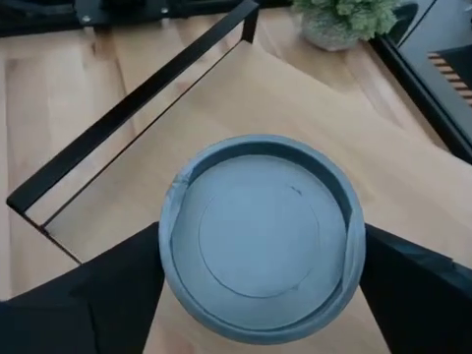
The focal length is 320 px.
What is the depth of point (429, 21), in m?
2.06
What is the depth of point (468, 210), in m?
0.20
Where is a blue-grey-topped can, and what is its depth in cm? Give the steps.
Location: (262, 241)
Endpoints: (159, 239), (364, 239)
Size in the image = 364 − 159 = 205 px
Actual size ≈ 6.1 cm
Distance = focal length × actual size / size in the image = 320 × 6.1 / 205 = 9.5 cm
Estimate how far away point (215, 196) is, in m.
0.11
